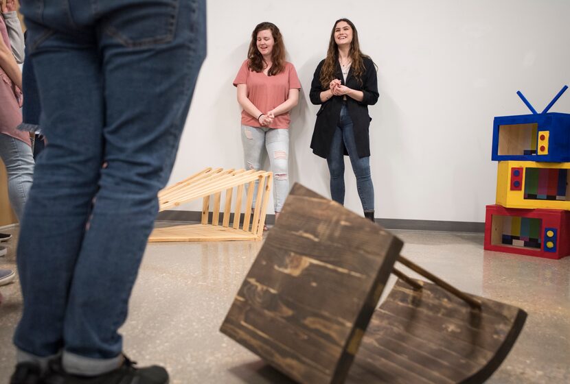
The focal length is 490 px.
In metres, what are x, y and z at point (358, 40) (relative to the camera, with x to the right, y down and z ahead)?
(0.52, -1.07, 3.44)

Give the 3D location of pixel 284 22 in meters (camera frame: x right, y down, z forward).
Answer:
(0.00, -1.24, 3.58)

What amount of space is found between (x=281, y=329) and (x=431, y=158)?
2.79 meters

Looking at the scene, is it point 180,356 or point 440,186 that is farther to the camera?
point 440,186

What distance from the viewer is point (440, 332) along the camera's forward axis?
109cm

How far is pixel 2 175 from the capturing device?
309cm

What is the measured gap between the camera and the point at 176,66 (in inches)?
29.5

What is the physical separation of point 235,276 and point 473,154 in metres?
2.19

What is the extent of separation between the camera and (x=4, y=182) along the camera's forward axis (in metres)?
3.13

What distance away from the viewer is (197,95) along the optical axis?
3758 millimetres

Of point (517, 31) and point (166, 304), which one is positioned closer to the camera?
point (166, 304)

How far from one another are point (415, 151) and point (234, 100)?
1.39 m

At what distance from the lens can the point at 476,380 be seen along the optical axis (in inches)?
37.9

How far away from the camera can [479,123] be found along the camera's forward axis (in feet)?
11.1

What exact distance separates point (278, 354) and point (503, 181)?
218 cm

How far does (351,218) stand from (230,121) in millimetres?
2967

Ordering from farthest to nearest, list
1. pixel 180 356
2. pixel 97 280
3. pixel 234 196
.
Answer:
pixel 234 196 → pixel 180 356 → pixel 97 280

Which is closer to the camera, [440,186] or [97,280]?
[97,280]

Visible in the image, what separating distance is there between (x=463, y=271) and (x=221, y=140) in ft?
7.15

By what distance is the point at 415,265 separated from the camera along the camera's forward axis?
0.97 meters

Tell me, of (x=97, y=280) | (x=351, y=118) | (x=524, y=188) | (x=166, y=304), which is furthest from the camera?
(x=351, y=118)

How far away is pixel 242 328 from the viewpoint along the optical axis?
1.01 meters

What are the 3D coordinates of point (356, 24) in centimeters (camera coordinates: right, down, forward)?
(51, -120, 349)
